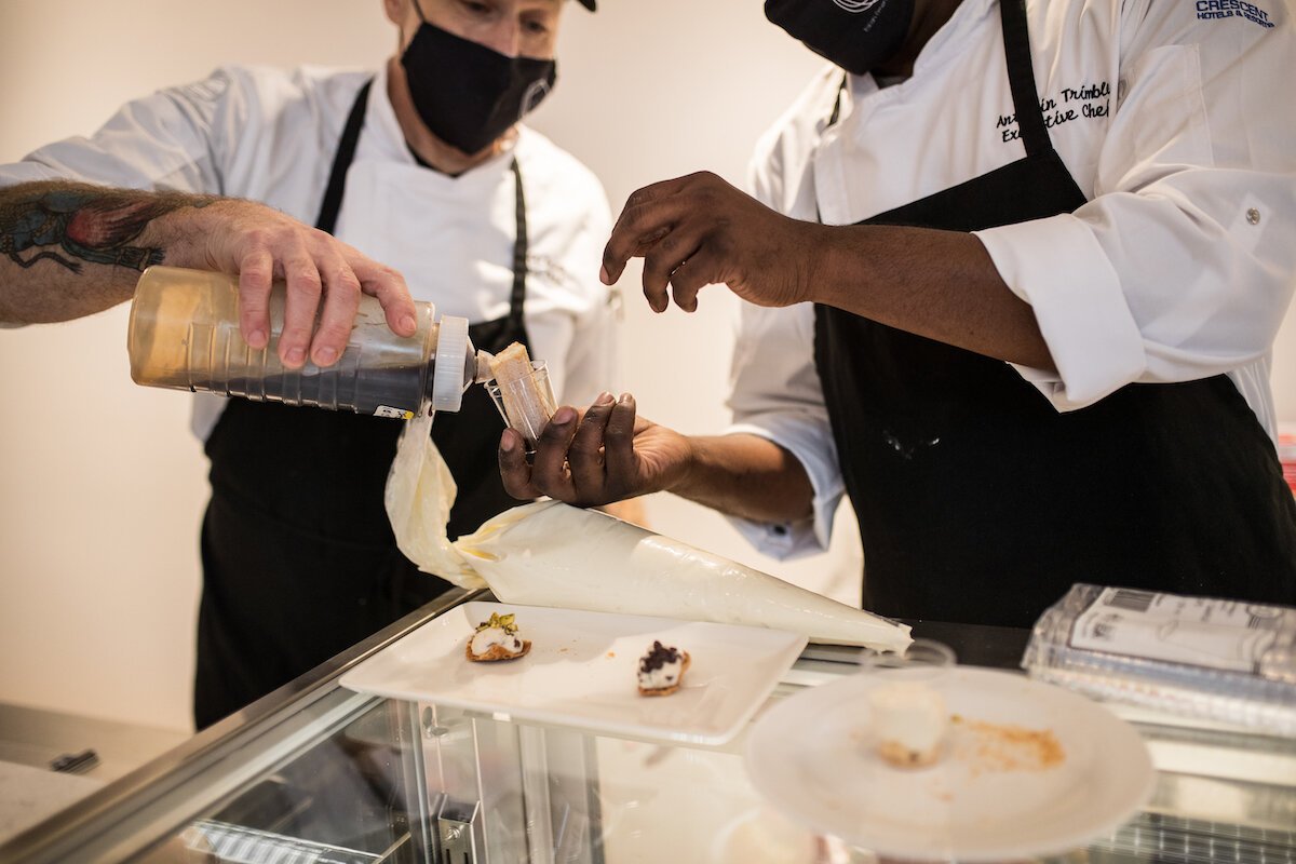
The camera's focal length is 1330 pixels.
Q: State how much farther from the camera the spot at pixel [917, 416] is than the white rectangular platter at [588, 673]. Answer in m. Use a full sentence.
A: The depth of the spot at pixel [917, 416] exceeds that of the white rectangular platter at [588, 673] by 0.312 meters.
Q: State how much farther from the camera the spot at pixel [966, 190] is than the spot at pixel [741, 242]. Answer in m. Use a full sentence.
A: The depth of the spot at pixel [966, 190] exceeds that of the spot at pixel [741, 242] by 0.181 meters.
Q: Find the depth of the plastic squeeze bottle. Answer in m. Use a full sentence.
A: The camera is separated from the plastic squeeze bottle by 0.937 meters.
